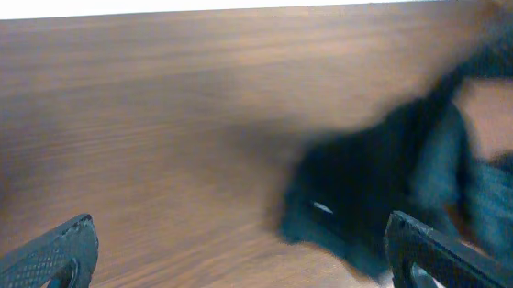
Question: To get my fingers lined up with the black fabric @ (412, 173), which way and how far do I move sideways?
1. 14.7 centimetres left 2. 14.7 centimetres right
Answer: 2.

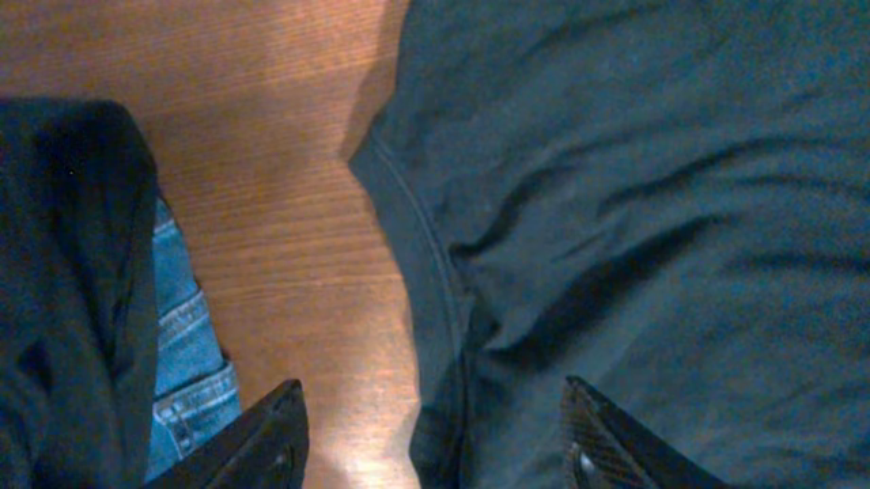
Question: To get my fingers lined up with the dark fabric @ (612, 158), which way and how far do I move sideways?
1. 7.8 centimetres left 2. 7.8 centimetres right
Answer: 2.

